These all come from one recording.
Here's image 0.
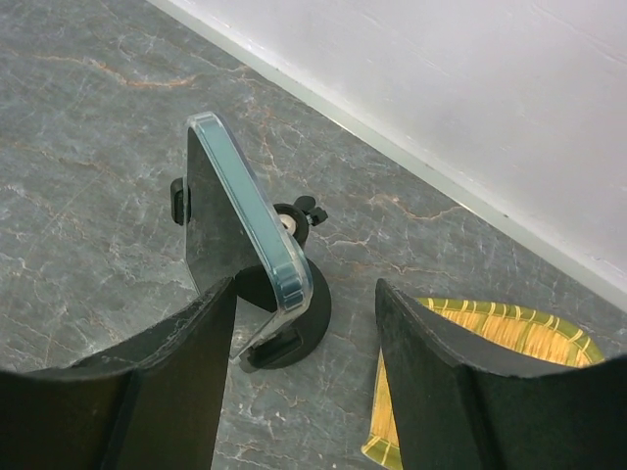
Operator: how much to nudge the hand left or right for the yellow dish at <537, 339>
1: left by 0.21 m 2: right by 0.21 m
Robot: 2
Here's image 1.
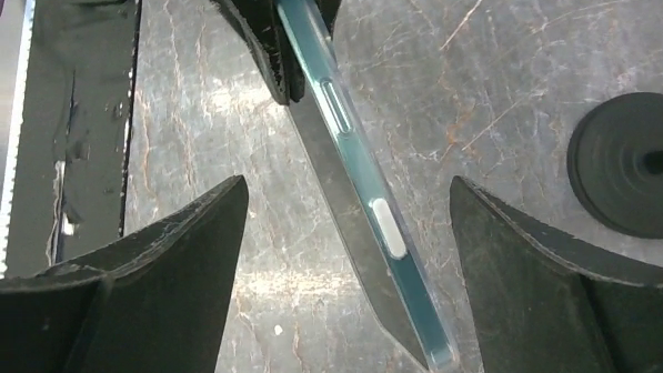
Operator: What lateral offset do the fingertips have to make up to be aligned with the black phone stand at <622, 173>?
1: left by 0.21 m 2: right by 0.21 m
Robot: 2
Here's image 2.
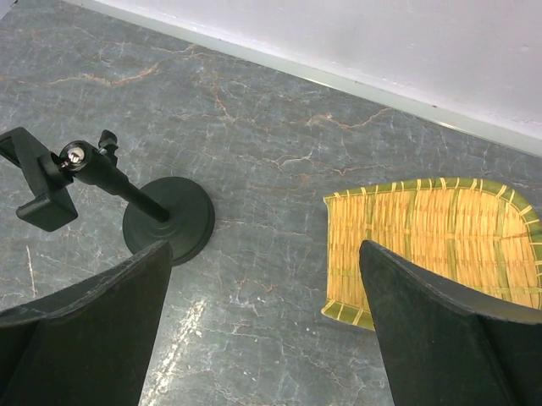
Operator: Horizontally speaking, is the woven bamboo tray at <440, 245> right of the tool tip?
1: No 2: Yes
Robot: 2
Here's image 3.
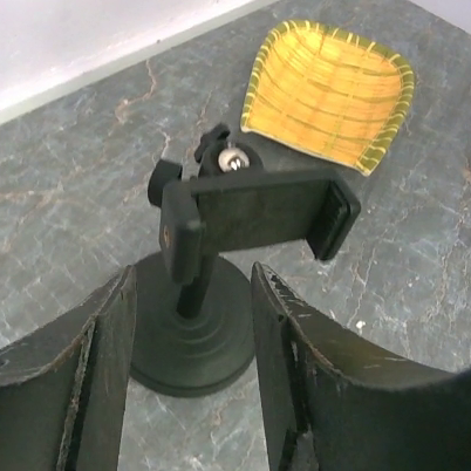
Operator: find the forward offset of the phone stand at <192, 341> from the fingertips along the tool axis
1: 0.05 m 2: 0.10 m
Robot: 1
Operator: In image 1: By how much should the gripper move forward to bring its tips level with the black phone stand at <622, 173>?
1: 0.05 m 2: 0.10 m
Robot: 2
